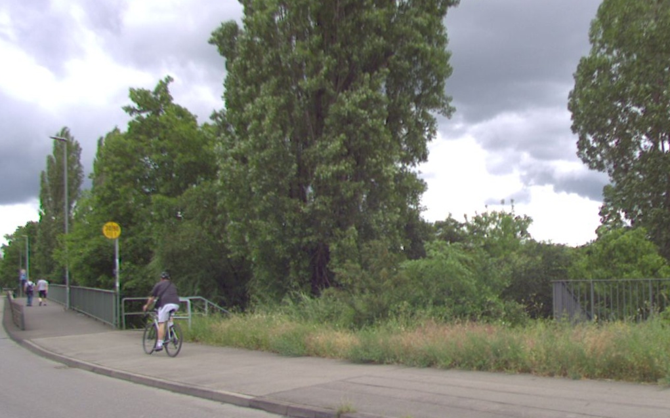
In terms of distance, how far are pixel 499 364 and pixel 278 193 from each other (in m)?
9.62

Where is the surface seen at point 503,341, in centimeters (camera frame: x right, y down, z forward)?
(266, 203, 1001)

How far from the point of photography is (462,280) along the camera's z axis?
14013mm

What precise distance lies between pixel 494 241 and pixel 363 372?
29.3 metres

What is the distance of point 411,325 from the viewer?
42.6 feet

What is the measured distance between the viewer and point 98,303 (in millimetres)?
24500

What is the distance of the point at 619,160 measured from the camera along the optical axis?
3277 cm

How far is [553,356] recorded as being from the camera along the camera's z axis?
377 inches

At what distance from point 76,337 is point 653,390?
52.9ft

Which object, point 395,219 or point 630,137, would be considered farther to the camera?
point 630,137

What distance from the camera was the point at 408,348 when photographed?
37.3 ft

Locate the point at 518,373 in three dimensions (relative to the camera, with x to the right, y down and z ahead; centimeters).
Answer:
(273, 239, 938)

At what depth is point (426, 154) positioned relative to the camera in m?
24.6

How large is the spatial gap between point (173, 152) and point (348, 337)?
20.3 metres

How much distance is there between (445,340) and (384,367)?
1.17m

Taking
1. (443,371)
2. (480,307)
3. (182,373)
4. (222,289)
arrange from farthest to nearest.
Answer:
(222,289), (480,307), (182,373), (443,371)

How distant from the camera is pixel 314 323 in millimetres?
14600

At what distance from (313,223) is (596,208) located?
79.9ft

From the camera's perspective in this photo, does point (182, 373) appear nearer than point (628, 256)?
Yes

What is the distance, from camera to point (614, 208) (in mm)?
37192

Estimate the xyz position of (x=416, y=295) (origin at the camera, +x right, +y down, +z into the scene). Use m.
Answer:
(1.77, 1.84, 14.11)

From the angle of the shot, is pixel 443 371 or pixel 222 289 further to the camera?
pixel 222 289

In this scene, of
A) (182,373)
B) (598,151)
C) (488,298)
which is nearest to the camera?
(182,373)
